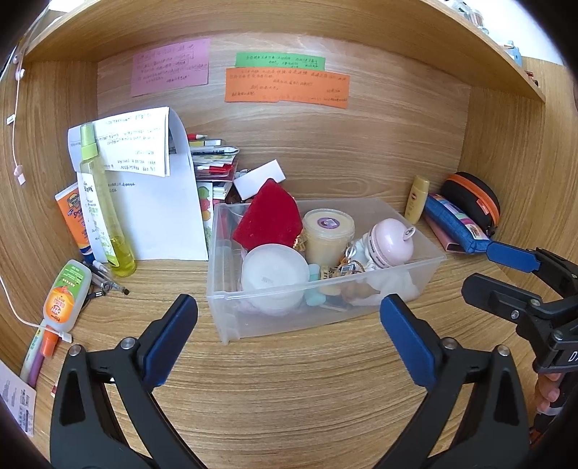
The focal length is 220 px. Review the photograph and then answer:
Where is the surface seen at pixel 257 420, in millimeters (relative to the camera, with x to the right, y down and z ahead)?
(-26, 155, 134)

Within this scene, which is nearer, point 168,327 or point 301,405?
point 168,327

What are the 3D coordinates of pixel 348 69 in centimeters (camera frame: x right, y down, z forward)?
(10.2, -28.3, 29.5)

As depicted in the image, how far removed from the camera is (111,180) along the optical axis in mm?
226

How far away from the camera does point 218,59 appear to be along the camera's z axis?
0.263m

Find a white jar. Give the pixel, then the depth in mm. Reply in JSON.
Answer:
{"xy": [273, 272], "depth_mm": 201}

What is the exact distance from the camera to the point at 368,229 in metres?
0.365

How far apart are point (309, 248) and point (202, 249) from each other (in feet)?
0.491

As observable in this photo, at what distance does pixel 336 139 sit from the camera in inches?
14.47

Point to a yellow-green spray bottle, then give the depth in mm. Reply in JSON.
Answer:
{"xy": [101, 209], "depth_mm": 203}

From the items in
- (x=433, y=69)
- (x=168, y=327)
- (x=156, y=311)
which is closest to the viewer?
(x=168, y=327)

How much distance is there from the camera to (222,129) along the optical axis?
1.093 ft

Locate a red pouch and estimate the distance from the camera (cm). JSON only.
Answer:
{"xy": [269, 218], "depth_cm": 24.0}

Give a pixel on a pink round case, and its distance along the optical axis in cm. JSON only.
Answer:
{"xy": [390, 240], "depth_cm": 24.1}

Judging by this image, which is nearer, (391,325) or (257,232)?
(391,325)

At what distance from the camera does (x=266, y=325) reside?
19.6cm

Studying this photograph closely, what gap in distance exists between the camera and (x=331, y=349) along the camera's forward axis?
200 mm

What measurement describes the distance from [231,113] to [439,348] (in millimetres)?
387

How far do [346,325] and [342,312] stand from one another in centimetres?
2.2

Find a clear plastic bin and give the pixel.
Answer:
(318, 314)

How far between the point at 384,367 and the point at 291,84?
1.345 feet

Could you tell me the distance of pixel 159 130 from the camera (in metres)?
0.165

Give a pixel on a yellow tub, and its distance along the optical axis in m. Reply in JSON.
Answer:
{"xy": [327, 235], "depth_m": 0.257}
